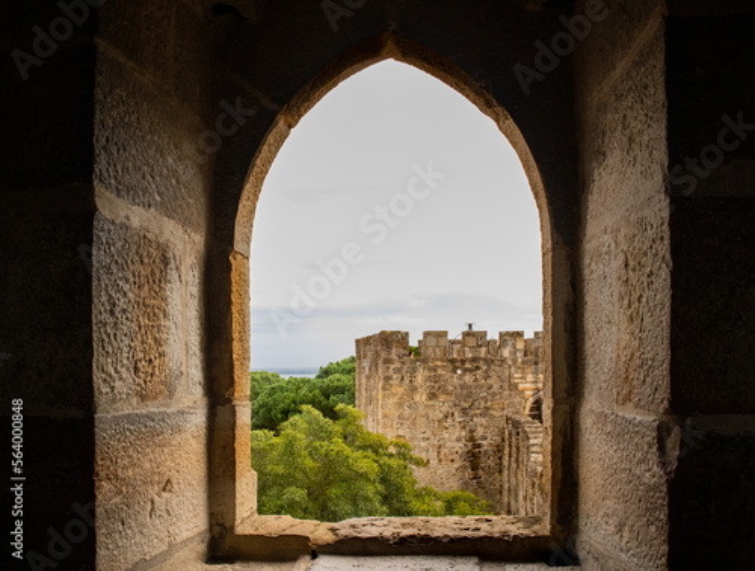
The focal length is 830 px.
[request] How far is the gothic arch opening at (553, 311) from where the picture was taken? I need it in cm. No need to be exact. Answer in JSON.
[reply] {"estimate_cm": 243}
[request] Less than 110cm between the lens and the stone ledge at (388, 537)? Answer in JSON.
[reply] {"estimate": false}
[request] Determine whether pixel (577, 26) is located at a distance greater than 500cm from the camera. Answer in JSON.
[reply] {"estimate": false}
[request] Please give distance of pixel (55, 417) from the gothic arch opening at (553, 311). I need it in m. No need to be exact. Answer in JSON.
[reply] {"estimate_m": 1.40}
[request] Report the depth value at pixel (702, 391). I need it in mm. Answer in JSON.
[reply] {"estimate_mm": 2039}
